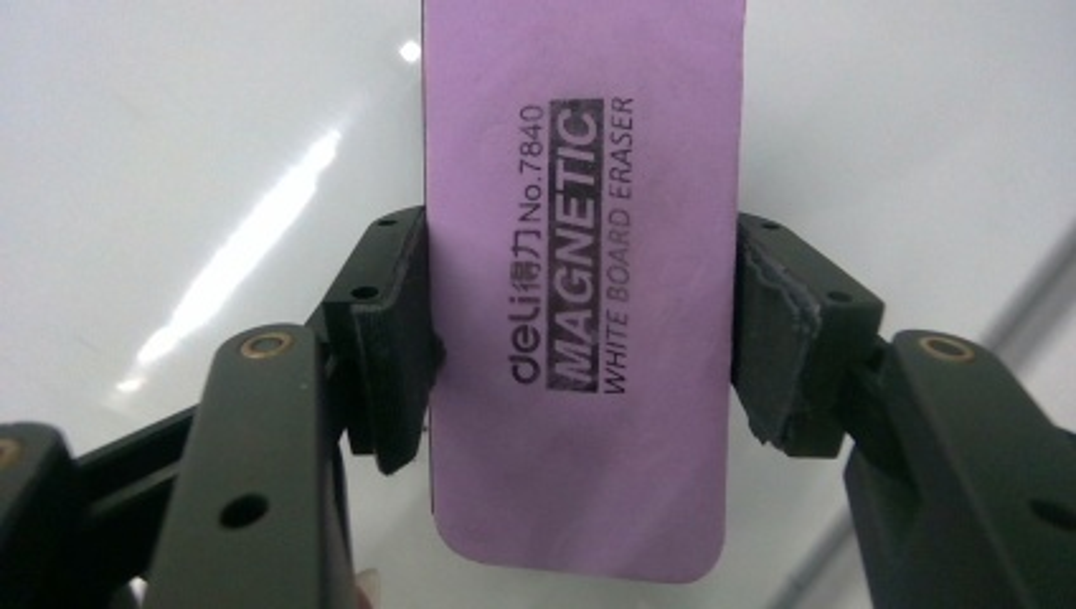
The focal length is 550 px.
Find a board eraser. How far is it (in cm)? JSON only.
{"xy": [584, 87], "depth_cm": 9.3}
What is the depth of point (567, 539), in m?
0.10
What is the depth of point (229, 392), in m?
0.07
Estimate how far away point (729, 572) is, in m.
0.13
